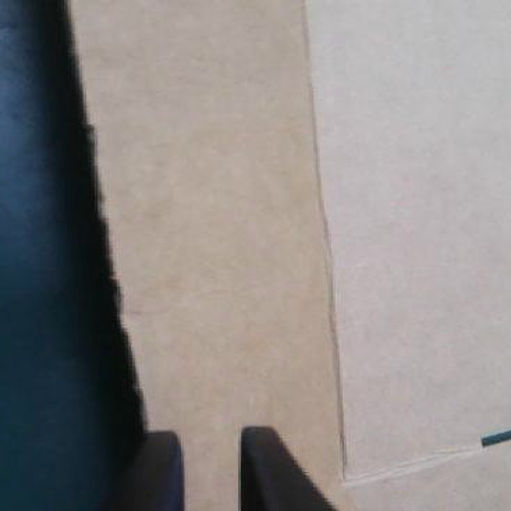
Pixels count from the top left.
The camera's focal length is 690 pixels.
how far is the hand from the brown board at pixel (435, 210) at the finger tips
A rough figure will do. 0.17 m
